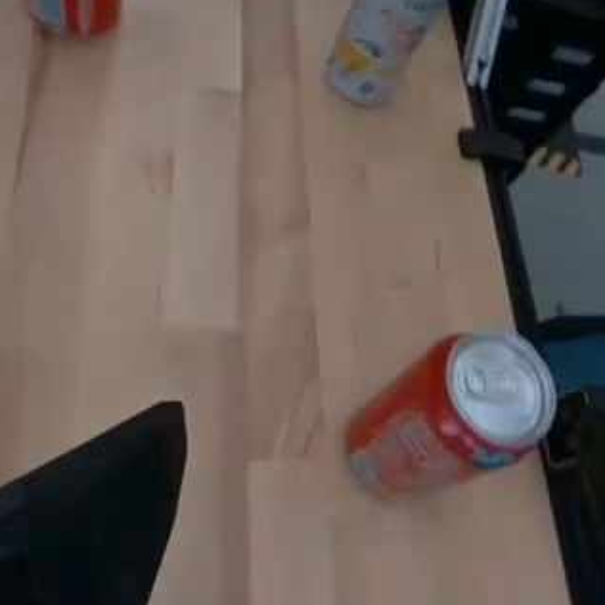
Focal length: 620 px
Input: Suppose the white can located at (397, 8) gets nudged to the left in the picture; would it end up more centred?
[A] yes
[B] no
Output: [A]
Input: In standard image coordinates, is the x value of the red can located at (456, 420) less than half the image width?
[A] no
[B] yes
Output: [A]
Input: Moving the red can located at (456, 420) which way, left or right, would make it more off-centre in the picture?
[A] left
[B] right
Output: [B]
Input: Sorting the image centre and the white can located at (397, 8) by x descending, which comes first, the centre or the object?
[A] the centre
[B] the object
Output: [B]
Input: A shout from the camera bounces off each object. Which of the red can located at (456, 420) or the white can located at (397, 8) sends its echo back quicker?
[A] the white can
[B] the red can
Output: [B]
